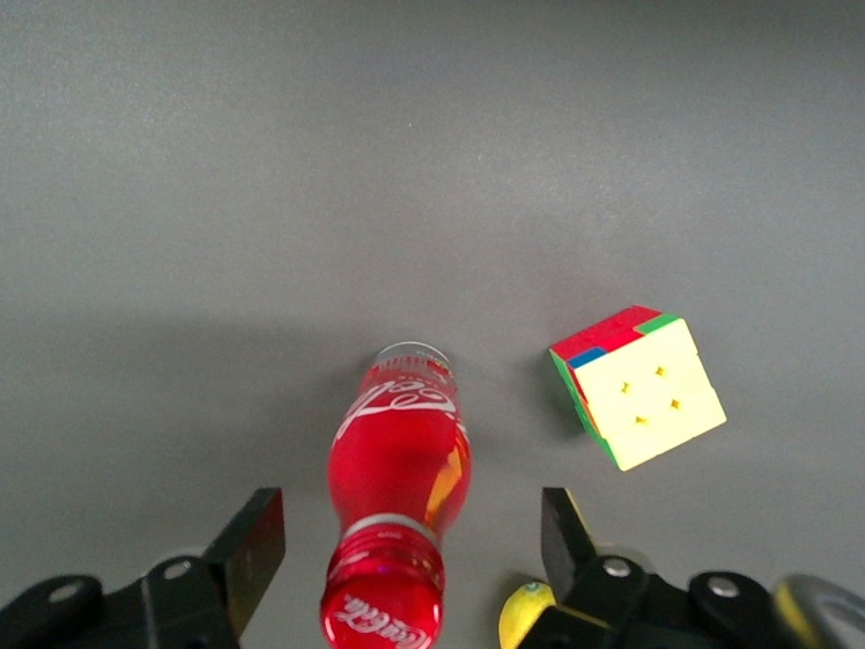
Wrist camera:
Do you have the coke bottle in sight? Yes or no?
Yes.
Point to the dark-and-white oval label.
I don't see any dark-and-white oval label in this image.
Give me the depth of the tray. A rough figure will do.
I don't see any tray in this image.
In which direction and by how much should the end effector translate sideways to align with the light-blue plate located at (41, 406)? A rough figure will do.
The camera can't see the light-blue plate from here.
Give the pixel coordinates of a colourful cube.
(638, 387)
